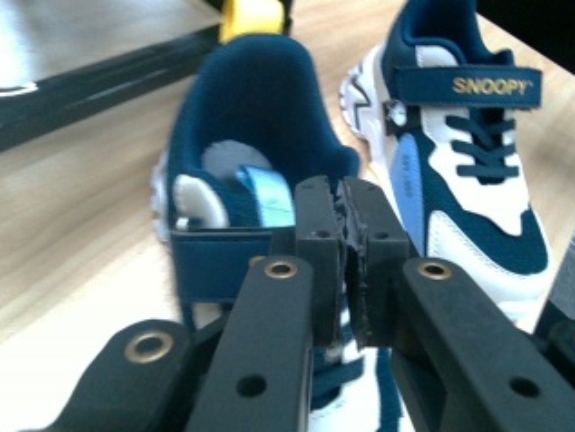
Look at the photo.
Input: Estimate the camera's range to the spot at pixel (481, 49). Use a full sentence.
Output: The depth of the spot at pixel (481, 49) is 247 millimeters.
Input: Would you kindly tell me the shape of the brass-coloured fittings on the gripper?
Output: Round rings
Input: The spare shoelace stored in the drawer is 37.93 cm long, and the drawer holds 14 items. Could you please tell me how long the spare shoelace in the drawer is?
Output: The spare shoelace is 37.93 cm long.
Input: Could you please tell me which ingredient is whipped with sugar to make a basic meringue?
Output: Egg whites
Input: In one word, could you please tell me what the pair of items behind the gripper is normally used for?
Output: Walking
Input: Not the pixel distance, the real one: how far is the strap lettering at (492, 84) from the spot at pixel (24, 204)? Use a full sentence.
Output: The segment joining the strap lettering at (492, 84) and the spot at pixel (24, 204) has a length of 247 millimeters.
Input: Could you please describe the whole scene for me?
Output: A pair of dark blue and white shoes sits on a light wood-look surface, one of them with SNOOPY on its strap. The black jaws of a gripper reach in from the bottom, in front of the shoes. A blurry yellow object and a dark-edged item are visible near the top.
Input: Depth to the spot at pixel (24, 204), please. Use a full sentence.
Output: From where the picture was taken, the spot at pixel (24, 204) is about 206 millimeters away.
Input: Depth reading at the strap lettering at (492, 84)? Use a full sentence.
Output: The strap lettering at (492, 84) has a depth from the camera of 197 millimeters.
